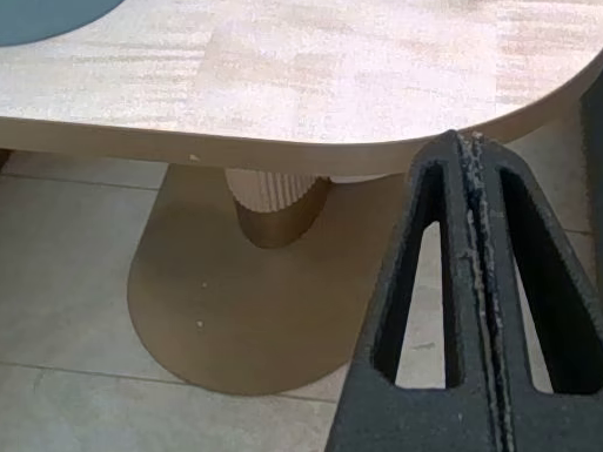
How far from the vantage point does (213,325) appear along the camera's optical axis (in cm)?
103.8

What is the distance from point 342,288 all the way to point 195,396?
0.237 m

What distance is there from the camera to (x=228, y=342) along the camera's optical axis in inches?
40.19

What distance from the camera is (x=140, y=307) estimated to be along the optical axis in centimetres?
106.6

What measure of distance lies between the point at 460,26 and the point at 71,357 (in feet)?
2.754

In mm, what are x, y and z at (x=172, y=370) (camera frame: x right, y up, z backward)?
(-163, -186, -1003)

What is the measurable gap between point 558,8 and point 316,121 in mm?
124

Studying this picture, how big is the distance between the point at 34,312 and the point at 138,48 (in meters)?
0.822

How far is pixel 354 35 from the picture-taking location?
0.331 metres

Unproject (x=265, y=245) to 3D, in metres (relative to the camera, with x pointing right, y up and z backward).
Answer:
(-0.050, -0.030, -1.103)

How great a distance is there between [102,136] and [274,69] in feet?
0.247

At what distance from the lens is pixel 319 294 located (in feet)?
3.431

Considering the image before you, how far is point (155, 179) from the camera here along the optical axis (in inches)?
47.90

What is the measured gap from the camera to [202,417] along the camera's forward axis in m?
0.965

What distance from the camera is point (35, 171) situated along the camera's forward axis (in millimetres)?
1251

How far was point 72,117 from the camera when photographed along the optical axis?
312 millimetres

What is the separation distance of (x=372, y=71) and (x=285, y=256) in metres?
0.778

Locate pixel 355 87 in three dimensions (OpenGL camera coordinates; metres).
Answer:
(0.023, 0.058, -0.316)
